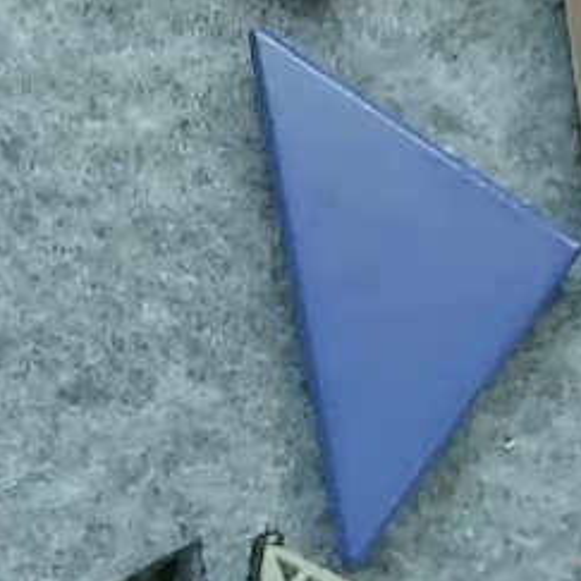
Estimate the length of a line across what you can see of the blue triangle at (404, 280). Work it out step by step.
Physical size ≈ 3.3 cm
Edge pixels: (295, 300), (578, 250)
Size in pixels = √((578 − 295)² + (300 − 250)²) = 287 px
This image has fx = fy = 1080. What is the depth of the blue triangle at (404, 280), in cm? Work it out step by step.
Distance from the camera = focal length × physical size / size in pixels = 1080 × 3.3 / 287 = 12.4 cm
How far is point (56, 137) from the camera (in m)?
0.138
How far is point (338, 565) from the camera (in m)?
0.133
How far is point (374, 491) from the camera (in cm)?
12.5
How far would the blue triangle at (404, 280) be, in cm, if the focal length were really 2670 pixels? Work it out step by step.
Distance from the camera = focal length × physical size / size in pixels = 2670 × 3.3 / 287 = 30.7 cm
